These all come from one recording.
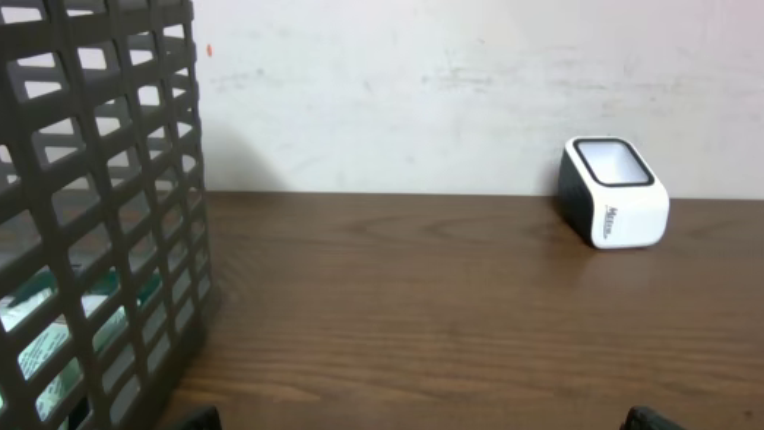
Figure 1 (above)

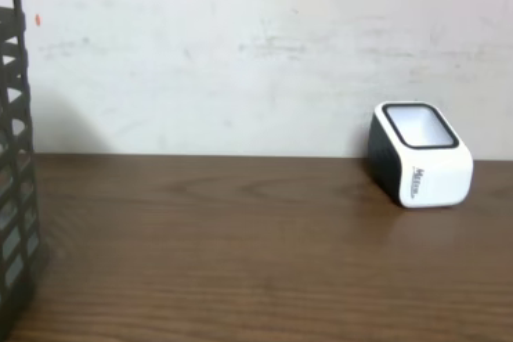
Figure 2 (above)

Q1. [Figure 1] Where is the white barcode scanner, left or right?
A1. Right

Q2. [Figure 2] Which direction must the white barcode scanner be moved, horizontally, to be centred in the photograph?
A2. Left

